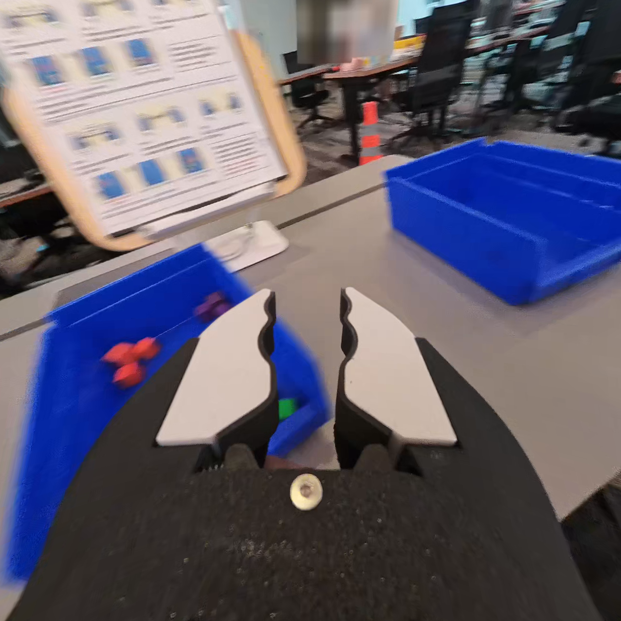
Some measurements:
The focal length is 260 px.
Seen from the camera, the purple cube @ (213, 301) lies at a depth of 39.9 cm.
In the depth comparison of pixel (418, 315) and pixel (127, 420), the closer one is pixel (127, 420).
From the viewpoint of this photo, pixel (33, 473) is 18.8 cm away.
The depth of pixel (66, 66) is 33.1 cm.
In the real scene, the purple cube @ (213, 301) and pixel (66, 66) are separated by 34.4 cm, point to point.
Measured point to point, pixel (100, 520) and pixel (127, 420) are 2.2 cm apart.
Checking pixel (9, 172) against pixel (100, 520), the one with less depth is pixel (100, 520).
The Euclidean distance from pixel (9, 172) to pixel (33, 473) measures 325.4 cm.
